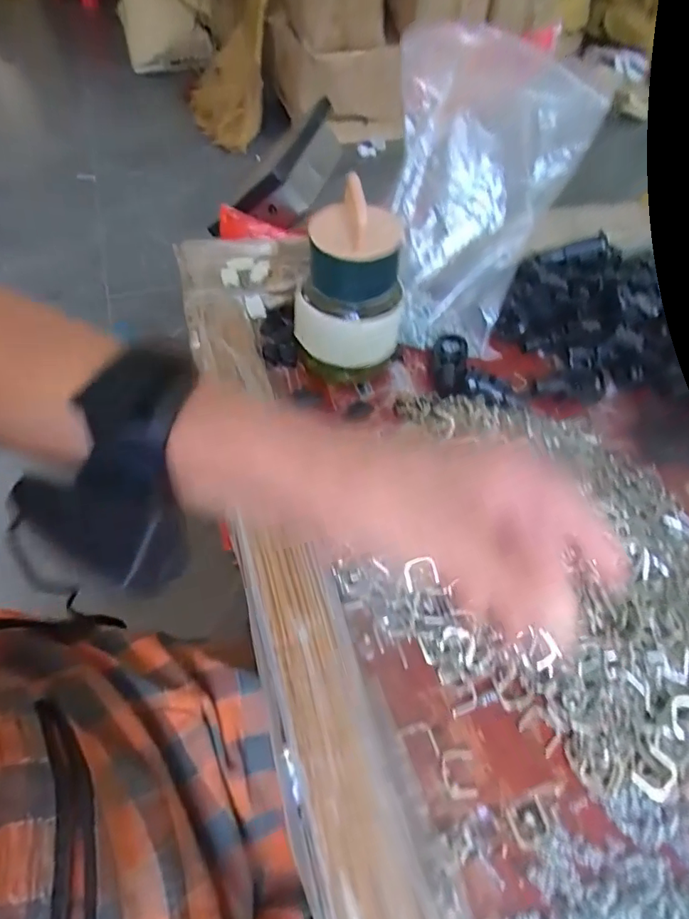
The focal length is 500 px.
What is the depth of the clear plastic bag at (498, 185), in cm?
40.7
